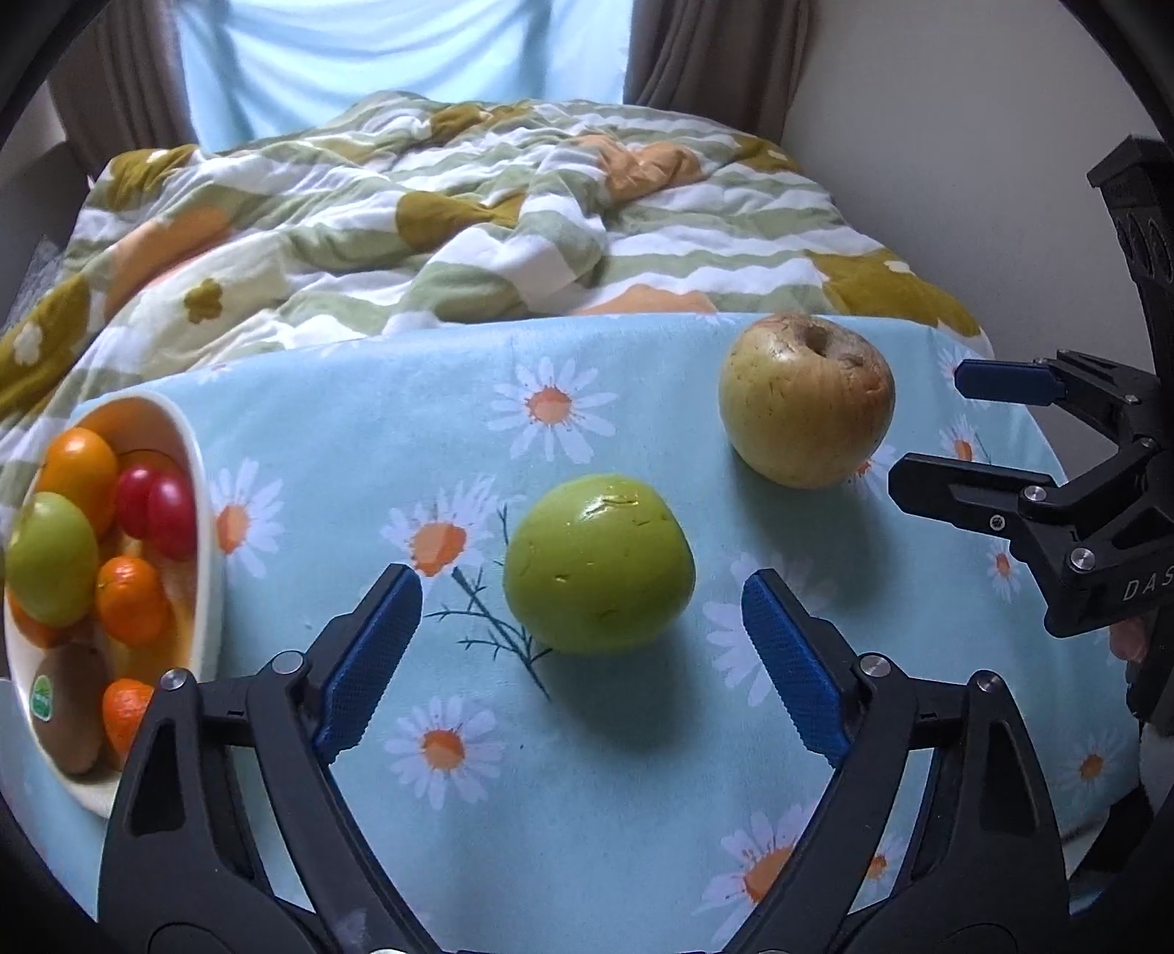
Input: If I'm facing the camera, should I look to my right or left of the yellow-brown apple at (808,401) to find the green apple at (599,562)?
Output: Right
Input: If someone behind the camera can't find the green apple at (599,562), should I say check to the left or right of the yellow-brown apple at (808,401)?
Output: Left
Input: If you stood in front of the camera, facing it, which way, right or left, would you turn your head to look straight at the white bowl at (202,529)?
Output: Right
